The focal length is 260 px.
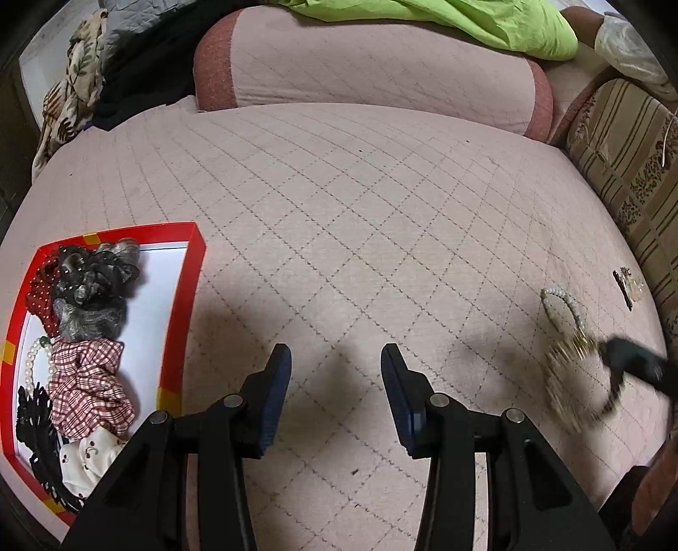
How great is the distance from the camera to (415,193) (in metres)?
0.25

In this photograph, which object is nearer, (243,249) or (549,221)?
(243,249)

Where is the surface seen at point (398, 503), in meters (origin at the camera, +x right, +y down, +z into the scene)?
(0.038, 0.135, 0.114)

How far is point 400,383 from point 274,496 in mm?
114

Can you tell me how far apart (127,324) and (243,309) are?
0.329ft

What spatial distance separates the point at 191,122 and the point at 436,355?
0.48m

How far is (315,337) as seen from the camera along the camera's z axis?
17.0 cm

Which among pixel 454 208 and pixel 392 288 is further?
pixel 454 208

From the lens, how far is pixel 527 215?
251mm

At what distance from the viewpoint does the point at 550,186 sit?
0.30m

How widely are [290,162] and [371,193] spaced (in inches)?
3.82

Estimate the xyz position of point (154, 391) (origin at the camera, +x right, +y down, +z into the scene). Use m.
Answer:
(-0.124, 0.073, 0.133)

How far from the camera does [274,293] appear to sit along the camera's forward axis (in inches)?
7.23

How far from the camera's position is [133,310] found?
159mm

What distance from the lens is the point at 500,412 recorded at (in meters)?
0.15

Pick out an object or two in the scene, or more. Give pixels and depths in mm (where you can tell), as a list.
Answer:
- pink quilted bedspread (360, 212): 228 mm
- red-rimmed tray (189, 305): 166 mm
- pale beaded bracelet (559, 303)
- dark furry scrunchie (91, 284)
- pearl strand (31, 360)
- red checked scrunchie (87, 382)

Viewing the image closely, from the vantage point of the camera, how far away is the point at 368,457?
131 mm
